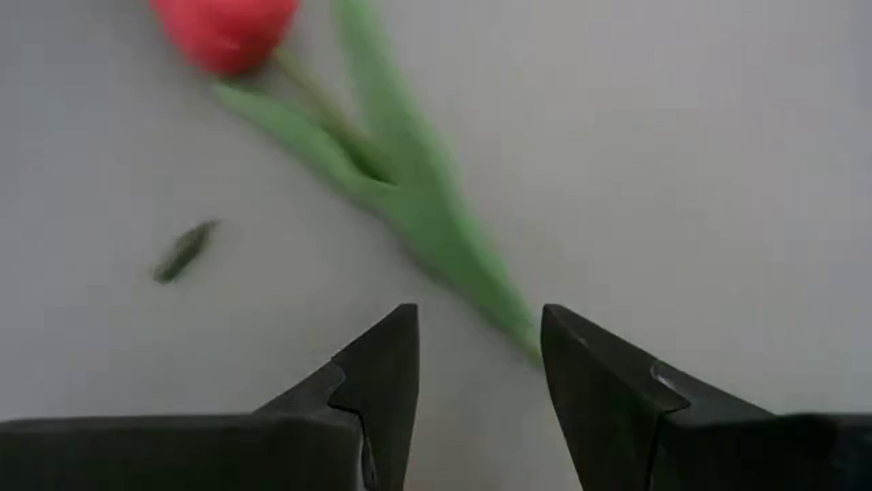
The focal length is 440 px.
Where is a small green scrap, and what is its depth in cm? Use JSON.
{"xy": [184, 251], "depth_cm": 11.0}
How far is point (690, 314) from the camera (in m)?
0.15
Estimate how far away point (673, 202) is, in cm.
16.1
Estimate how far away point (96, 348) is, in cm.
10.2
